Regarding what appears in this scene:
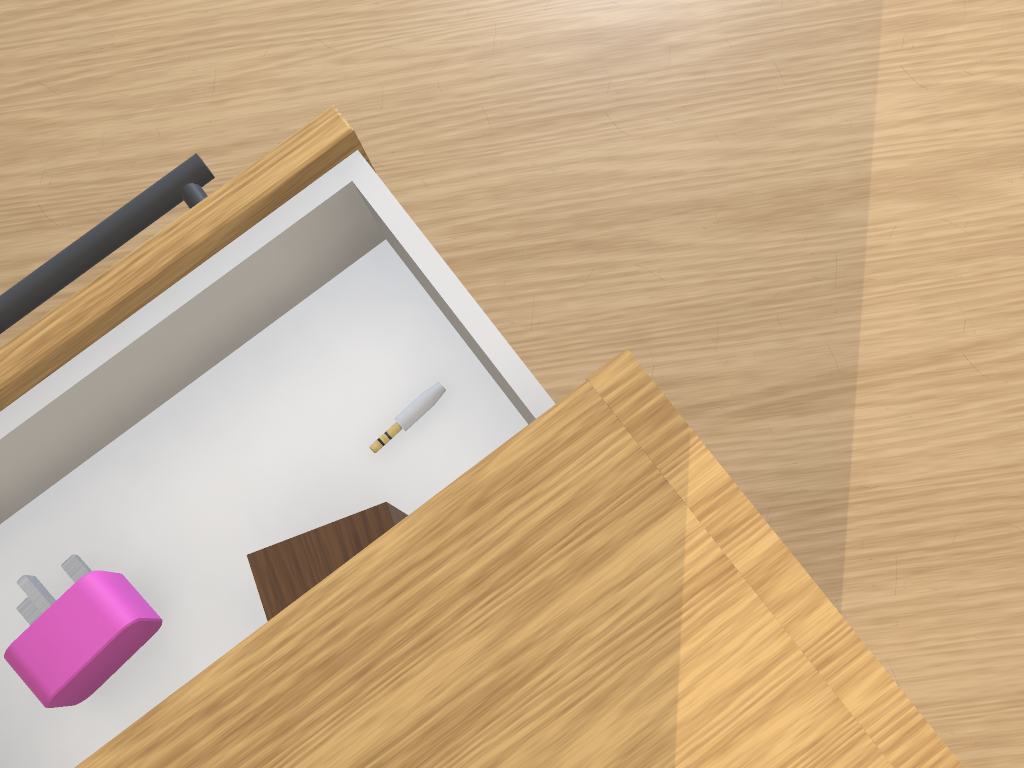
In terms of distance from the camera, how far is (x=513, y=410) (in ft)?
1.531

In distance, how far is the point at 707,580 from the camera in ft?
1.168

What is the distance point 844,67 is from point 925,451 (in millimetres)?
254

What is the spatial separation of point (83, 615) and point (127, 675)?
0.040 m

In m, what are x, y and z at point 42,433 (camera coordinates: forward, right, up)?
(0.433, -0.163, -0.017)

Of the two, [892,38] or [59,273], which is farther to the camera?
[892,38]

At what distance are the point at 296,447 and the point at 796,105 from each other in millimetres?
474

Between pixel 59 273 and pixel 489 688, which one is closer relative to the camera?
pixel 489 688

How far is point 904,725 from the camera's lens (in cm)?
34.3

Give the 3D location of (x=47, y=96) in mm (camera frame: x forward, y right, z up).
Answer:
(854, -318, 197)

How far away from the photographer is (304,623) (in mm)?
363

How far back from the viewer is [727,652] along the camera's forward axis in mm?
351

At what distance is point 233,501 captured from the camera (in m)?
0.469

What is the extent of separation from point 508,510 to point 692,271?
0.453 metres

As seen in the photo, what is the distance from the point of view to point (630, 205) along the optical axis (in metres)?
0.802

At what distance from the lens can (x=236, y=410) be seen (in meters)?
0.476

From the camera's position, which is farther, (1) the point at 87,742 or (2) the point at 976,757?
(2) the point at 976,757

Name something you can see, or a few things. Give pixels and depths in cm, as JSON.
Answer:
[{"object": "plug", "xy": [78, 633], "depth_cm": 42.9}]
